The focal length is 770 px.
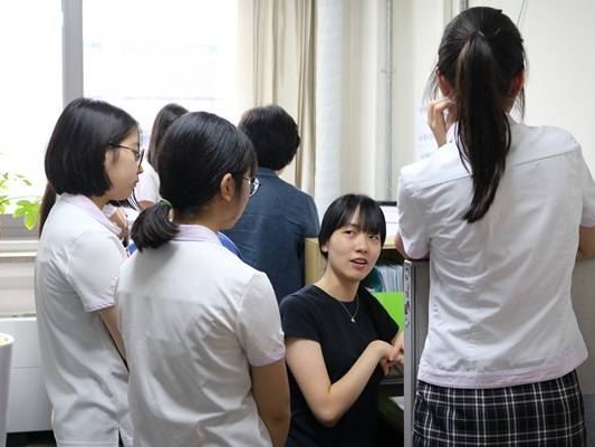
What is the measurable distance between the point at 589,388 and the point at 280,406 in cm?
63

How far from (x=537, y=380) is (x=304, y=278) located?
4.64 ft

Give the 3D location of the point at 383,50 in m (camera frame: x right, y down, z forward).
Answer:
(0.44, -0.88, 3.92)

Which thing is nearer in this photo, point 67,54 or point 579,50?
point 579,50

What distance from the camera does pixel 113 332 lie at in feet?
5.63

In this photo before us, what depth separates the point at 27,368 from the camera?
3580 mm

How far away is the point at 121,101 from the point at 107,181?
7.60 feet

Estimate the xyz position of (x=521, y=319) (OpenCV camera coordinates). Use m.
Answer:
(0.39, 0.16, 1.32)

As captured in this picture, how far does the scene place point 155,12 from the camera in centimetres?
403

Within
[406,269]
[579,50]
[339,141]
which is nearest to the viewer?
[406,269]

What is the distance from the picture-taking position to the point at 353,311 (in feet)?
6.21

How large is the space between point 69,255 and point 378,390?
2.81 feet

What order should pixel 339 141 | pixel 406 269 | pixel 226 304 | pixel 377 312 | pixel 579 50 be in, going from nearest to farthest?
pixel 226 304 < pixel 406 269 < pixel 377 312 < pixel 579 50 < pixel 339 141

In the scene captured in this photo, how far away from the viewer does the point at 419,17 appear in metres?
3.79

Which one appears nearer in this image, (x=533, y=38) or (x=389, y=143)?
(x=533, y=38)

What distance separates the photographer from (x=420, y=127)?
12.2 ft

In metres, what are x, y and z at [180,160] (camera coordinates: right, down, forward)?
(-0.20, -0.11, 1.34)

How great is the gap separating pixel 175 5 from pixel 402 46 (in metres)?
1.20

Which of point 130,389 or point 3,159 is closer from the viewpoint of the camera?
point 130,389

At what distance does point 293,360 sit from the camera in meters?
1.74

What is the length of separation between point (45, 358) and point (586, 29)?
6.04 feet

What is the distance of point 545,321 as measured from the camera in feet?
4.35

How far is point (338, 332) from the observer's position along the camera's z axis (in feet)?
5.95
